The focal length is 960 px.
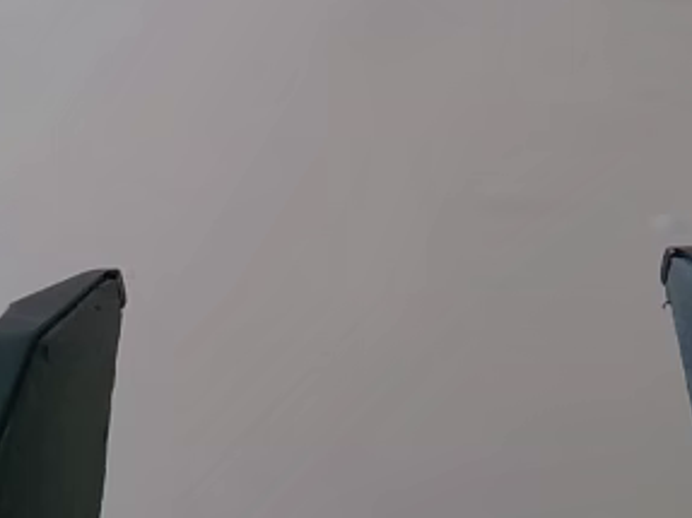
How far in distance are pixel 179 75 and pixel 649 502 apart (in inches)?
7.88

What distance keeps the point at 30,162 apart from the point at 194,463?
129 mm

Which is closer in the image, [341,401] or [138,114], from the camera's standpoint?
[341,401]

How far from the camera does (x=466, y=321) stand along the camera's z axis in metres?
0.199

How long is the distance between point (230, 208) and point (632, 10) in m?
0.149

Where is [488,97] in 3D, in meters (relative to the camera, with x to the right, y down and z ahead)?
(0.040, -0.046, 0.268)

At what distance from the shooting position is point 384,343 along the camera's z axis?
19.7cm

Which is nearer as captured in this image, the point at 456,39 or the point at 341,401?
the point at 341,401

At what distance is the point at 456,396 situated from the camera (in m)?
0.184

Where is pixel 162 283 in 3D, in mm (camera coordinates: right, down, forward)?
(-42, 5, 220)

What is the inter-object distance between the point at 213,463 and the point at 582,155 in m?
0.124

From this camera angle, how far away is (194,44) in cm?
31.6

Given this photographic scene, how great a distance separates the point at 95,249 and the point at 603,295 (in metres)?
0.121

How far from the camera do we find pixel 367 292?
210mm

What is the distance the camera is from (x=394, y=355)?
193 millimetres

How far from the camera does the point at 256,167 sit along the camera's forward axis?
254mm

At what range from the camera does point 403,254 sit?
0.718ft

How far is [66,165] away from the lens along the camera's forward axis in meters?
0.266

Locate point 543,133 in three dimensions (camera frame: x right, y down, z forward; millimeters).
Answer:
(52, -33, 251)
